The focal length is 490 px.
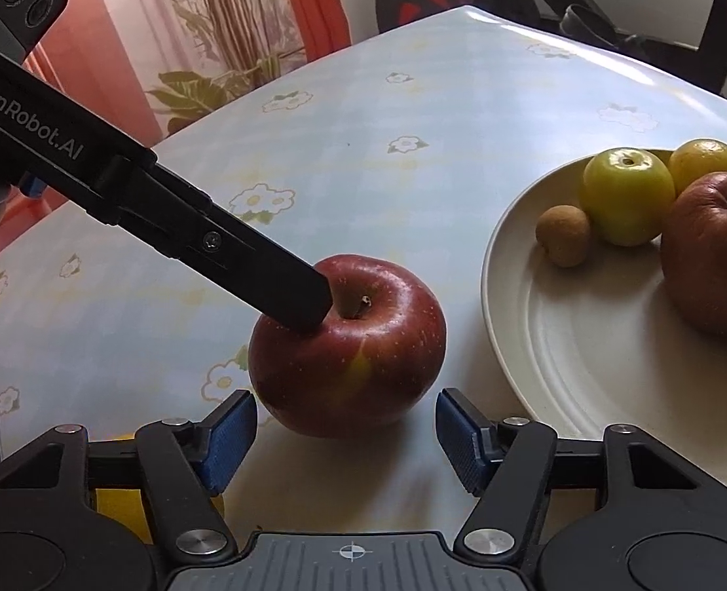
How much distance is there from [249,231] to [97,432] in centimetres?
15.5

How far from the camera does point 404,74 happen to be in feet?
1.318

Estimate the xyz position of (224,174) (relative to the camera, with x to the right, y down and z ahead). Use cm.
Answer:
(-10.2, -8.9, 34.3)

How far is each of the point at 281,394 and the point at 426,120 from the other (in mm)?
266

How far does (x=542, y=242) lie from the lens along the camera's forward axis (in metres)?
0.212

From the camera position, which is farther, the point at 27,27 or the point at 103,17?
the point at 103,17

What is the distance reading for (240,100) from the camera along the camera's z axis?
0.436 m

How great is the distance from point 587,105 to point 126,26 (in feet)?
2.073

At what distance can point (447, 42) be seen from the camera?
1.452ft

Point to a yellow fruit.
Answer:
[120, 508]

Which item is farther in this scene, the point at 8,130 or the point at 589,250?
the point at 589,250

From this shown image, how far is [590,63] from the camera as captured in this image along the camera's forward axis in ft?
1.200

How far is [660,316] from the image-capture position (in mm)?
187

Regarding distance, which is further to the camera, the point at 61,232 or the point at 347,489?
the point at 61,232

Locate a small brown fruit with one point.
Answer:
[564,236]

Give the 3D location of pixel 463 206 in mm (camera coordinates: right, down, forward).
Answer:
(56, -49, 266)

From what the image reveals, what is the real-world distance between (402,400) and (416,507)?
5.7cm

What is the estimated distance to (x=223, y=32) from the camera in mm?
675

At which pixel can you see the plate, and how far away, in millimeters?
[598, 396], 171 millimeters

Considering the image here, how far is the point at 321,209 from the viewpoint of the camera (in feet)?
0.952
